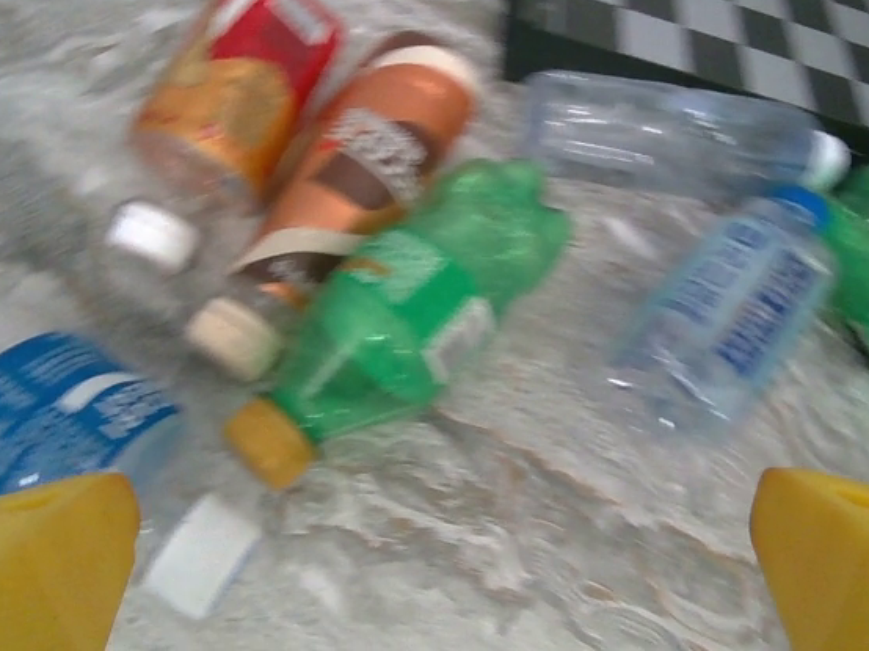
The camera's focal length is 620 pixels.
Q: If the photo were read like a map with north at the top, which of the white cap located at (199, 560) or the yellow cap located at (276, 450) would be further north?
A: The yellow cap
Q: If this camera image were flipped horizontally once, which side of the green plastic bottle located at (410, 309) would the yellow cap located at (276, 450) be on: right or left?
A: Right
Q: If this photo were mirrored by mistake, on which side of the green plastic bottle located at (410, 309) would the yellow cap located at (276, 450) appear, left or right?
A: Right
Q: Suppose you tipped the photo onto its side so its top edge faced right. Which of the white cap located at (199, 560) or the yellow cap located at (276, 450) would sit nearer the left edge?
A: The white cap
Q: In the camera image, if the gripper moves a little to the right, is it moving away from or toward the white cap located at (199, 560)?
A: Away from
